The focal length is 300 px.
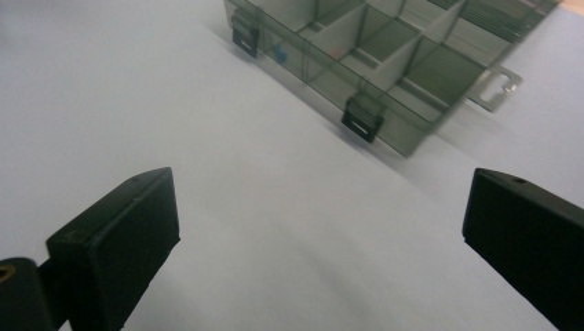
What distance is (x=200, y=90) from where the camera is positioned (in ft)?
0.755

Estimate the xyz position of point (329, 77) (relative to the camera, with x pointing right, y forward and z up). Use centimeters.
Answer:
(2.6, 20.1, 5.8)

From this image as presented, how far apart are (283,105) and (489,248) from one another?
0.549ft

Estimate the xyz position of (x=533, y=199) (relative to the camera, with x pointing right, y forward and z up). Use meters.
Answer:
(0.059, 0.072, -0.008)

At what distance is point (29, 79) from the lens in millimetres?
232

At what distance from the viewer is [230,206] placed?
0.604ft

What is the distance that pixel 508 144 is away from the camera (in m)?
0.211

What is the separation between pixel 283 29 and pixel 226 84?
2.40 inches

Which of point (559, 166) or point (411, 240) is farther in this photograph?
point (559, 166)

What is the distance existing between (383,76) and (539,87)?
0.467 feet

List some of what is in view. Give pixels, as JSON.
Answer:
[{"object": "box", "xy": [386, 57]}]

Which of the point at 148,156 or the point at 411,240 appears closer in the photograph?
the point at 411,240

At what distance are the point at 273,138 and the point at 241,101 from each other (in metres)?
0.041

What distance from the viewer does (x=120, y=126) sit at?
8.36 inches

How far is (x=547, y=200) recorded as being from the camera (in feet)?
0.234

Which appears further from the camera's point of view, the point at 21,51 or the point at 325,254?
the point at 21,51

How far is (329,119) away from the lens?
0.716 feet

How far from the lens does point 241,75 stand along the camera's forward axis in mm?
238
